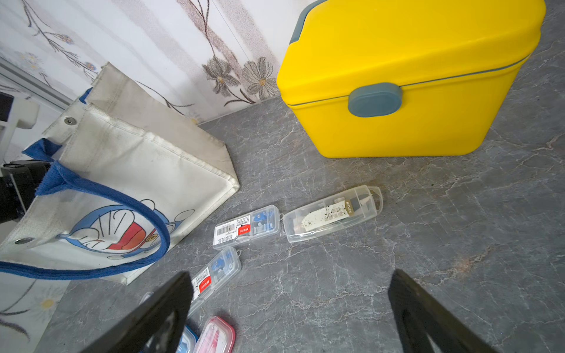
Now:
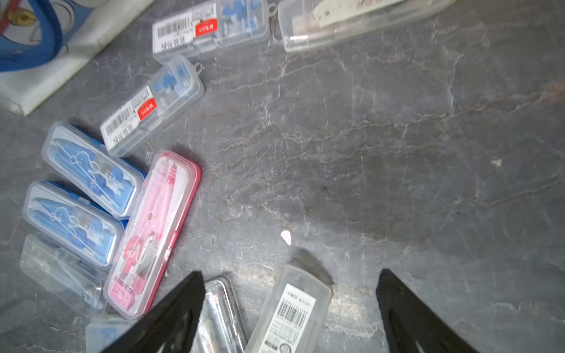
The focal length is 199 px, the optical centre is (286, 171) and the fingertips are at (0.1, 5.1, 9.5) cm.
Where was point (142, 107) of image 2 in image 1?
[202, 282]
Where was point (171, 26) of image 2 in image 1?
[225, 228]
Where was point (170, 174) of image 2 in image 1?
[214, 339]
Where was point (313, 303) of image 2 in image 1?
out of view
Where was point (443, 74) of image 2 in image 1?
[387, 256]
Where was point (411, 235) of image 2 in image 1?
out of view
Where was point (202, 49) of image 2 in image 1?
[241, 241]
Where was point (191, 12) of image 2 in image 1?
[236, 220]
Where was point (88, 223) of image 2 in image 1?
out of view
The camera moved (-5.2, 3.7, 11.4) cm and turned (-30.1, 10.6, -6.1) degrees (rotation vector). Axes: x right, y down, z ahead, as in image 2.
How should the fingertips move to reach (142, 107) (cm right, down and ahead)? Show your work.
Match in image 1: (202, 282)
Lens distortion: small, but non-square pixels can throw off triangulation
Depth ~ 20.7 cm
Right of the camera ~ -15.0 cm
Down from the camera ~ -6.3 cm
Offset = (right, down, depth) - fingertips = (-15.0, -6.3, 20.7) - (0.1, 5.1, 9.5) = (-15.1, -11.4, 11.2) cm
Would the fingertips close on that exact spot? no
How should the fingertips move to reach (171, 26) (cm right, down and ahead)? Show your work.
Match in image 1: (225, 228)
Lens distortion: small, but non-square pixels can throw off triangulation
Depth ~ 20.2 cm
Right of the camera ~ -11.7 cm
Down from the camera ~ -13.7 cm
Offset = (right, down, depth) - fingertips = (-11.7, -13.7, 20.2) - (0.1, 5.1, 9.5) = (-11.8, -18.8, 10.7) cm
Would the fingertips close on that exact spot? no
